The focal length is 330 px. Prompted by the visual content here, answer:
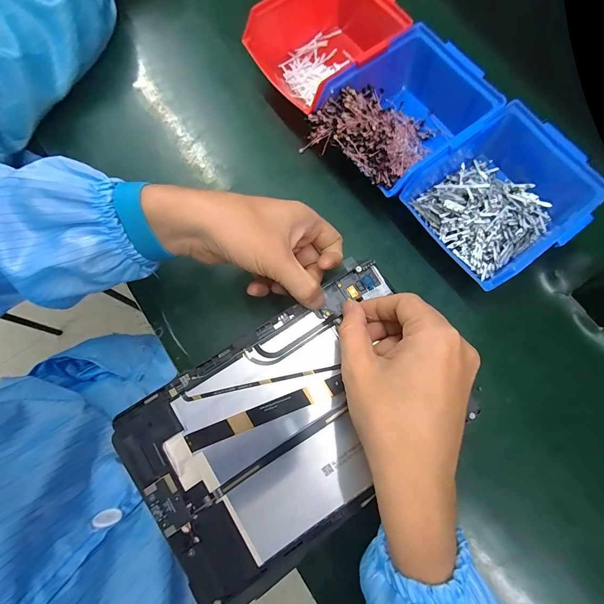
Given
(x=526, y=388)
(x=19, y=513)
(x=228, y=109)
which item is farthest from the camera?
(x=228, y=109)

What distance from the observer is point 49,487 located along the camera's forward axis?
236 mm

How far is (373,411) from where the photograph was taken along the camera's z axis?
0.590 ft

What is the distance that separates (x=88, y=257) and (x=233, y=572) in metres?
0.238

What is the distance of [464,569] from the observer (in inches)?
6.44

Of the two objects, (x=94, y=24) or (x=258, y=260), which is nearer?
(x=258, y=260)

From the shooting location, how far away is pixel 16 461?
9.44 inches

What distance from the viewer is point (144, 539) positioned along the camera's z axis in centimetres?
26.0

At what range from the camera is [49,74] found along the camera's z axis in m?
0.361

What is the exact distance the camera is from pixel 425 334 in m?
0.179

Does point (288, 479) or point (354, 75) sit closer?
point (354, 75)

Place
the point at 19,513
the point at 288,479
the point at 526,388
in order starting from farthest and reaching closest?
the point at 288,479, the point at 526,388, the point at 19,513

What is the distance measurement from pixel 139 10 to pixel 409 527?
612 millimetres

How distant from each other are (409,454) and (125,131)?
436 millimetres

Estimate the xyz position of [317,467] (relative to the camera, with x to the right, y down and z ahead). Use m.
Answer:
(0.024, 0.254, 0.489)

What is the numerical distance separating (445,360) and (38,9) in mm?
510

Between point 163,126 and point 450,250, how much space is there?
1.126 ft

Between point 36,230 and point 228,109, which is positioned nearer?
point 36,230

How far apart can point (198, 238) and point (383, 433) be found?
0.587 ft

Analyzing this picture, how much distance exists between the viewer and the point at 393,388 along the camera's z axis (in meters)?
0.179

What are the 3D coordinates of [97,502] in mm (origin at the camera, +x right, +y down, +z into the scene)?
(-167, 166, 271)

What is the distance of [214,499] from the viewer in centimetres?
23.2

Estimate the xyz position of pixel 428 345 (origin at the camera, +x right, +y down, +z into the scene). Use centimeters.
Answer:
(7.0, 2.4, 17.5)
